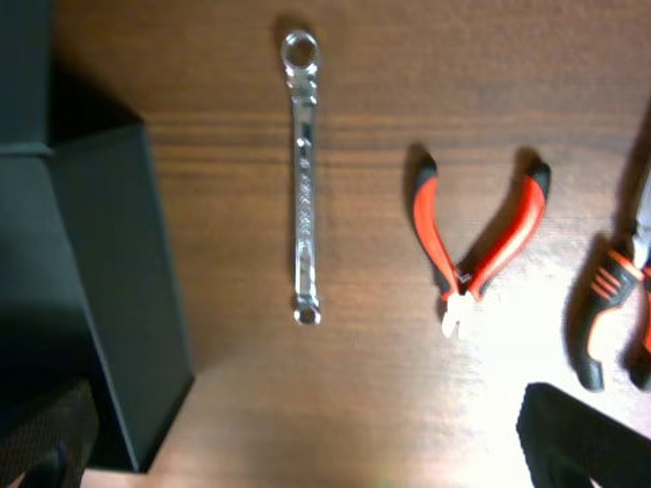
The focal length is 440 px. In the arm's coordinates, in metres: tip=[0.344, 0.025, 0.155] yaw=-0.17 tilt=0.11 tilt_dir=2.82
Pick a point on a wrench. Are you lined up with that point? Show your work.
Wrench: at (304, 176)
Spot straight below the gripper: (340, 188)
Gap right in the image ≈ -0.019 m
Gap up in the image ≈ 0.006 m
Image right, in the arm's axes = (cos(yaw), sin(yaw)) = (cos(-0.17), sin(-0.17)) = (0.986, -0.169)
Image up, in the arm's axes = (-sin(yaw), cos(yaw)) = (0.169, 0.986)
Move = gap right × image right + gap up × image up = -0.019 × (0.986, -0.169) + 0.006 × (0.169, 0.986) = (-0.018, 0.009) m
Goal = tip + move = (0.344, 0.025) + (-0.018, 0.009) = (0.326, 0.034) m
Distance to move = √((-0.018)² + 0.009²) = 0.02012 m
Lined up (within 0.02 m)? 0.02012 ≥ 0.02, so no
